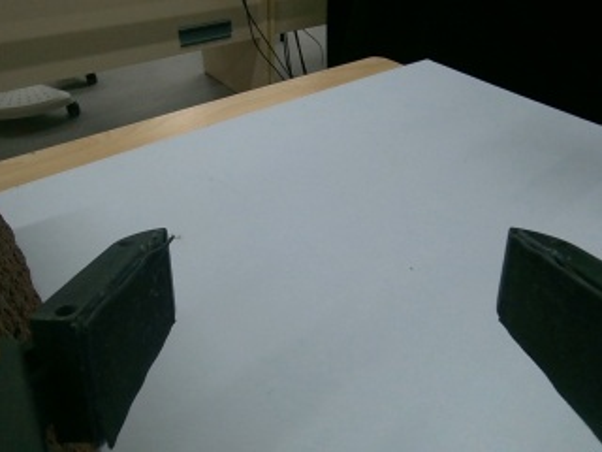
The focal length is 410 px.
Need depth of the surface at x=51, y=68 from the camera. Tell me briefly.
The range from the camera to the surface at x=51, y=68 is 1207 millimetres.
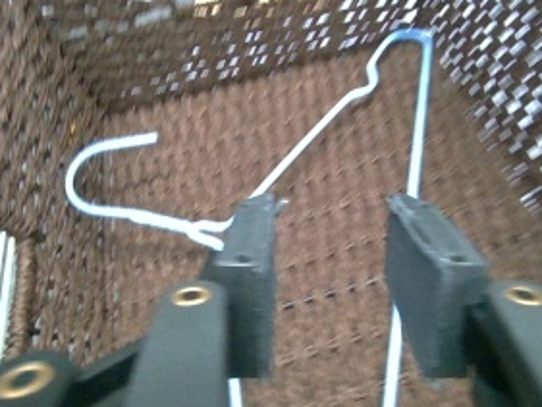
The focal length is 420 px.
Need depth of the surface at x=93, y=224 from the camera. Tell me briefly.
The range from the camera to the surface at x=93, y=224 is 262 millimetres.
